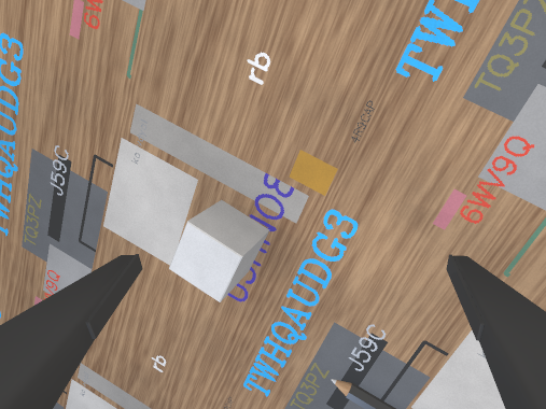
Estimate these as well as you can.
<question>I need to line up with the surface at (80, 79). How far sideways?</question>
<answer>5.1 inches to the left</answer>
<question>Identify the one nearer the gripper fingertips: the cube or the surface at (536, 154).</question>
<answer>the cube</answer>
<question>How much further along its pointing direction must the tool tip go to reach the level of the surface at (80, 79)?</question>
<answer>5.0 inches</answer>
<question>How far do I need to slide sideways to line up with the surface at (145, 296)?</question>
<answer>4.3 inches to the left</answer>
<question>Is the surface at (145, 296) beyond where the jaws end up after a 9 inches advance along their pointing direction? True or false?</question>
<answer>false</answer>
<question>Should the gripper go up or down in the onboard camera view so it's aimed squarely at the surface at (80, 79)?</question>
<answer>up</answer>
